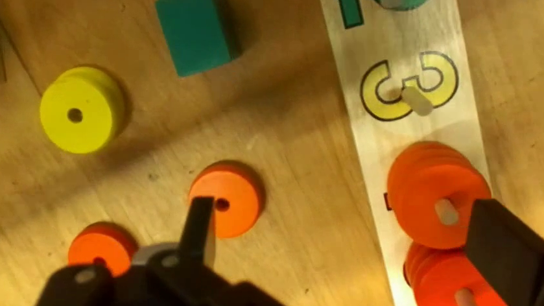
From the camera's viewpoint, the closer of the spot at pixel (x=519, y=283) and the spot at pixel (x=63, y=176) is the spot at pixel (x=519, y=283).
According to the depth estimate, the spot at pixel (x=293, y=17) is 8.5 inches from the camera.
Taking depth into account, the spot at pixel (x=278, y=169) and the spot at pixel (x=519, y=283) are 4.8 inches apart.
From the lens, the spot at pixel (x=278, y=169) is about 9.2 inches away.
